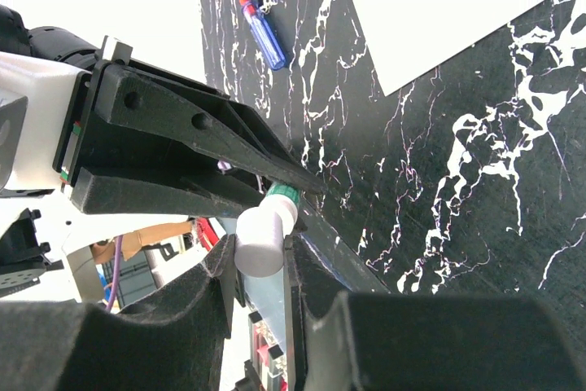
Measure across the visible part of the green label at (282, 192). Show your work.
Real size ≈ 1.6 cm
Endpoints: (270, 188), (298, 198)
Apparent size = √((298 - 270)² + (198 - 188)²) = 30 px
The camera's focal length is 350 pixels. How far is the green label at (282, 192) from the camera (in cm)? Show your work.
Distance = focal length · real size / apparent size = 350 · 1.6 / 30 = 18.7 cm
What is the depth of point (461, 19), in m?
0.23
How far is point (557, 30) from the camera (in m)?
0.19
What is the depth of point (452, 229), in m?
0.29
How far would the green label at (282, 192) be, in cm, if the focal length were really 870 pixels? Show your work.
Distance = focal length · real size / apparent size = 870 · 1.6 / 30 = 46.4 cm
